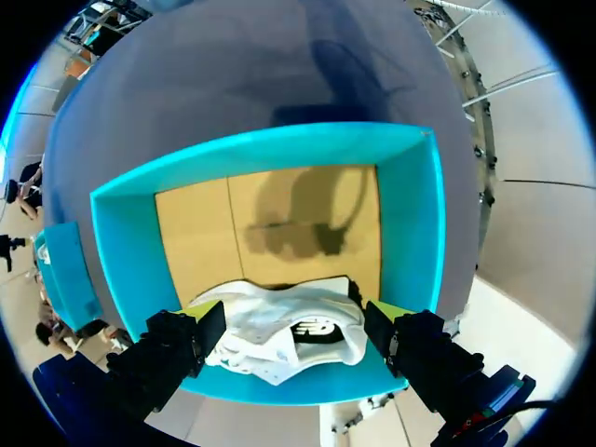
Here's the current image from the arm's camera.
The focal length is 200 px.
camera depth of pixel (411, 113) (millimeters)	241
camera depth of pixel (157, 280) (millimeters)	259
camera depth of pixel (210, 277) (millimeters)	292
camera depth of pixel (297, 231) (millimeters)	275
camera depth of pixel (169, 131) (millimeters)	258
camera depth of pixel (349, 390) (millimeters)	181
